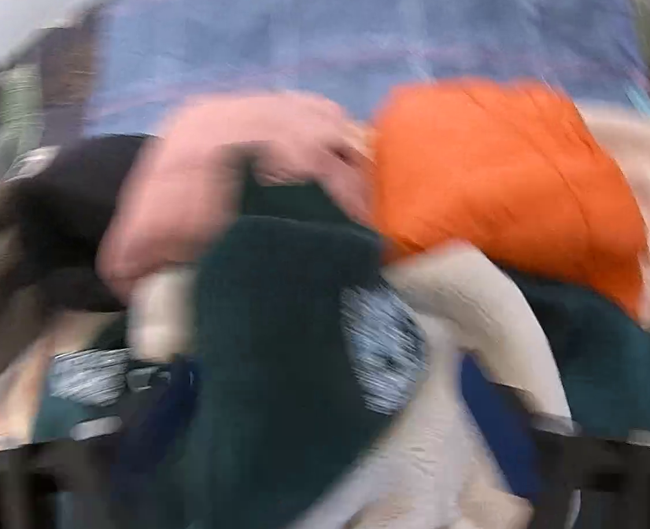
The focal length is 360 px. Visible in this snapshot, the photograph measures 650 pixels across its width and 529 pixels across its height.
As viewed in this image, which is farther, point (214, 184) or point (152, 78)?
point (152, 78)

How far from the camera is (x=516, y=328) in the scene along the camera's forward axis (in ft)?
0.543

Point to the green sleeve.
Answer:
(274, 344)

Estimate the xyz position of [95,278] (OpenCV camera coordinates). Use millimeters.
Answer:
(-221, 15, 288)

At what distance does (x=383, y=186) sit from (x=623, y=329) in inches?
8.72

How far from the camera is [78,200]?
0.267 metres

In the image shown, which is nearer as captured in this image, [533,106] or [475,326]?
[475,326]

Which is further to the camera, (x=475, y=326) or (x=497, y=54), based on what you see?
(x=497, y=54)

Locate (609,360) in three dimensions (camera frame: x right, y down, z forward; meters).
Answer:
(0.192, 0.066, 0.175)

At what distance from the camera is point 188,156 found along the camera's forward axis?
25.9 cm

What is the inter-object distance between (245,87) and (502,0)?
2.252 feet

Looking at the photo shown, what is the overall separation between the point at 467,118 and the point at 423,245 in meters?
0.179

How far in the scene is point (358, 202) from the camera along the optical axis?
0.833ft

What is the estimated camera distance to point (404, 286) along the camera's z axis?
8.15 inches

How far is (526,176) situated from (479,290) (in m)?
0.097

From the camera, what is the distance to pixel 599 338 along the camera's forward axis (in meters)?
0.182

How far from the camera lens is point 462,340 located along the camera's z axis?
0.182 m

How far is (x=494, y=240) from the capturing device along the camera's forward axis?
203 mm
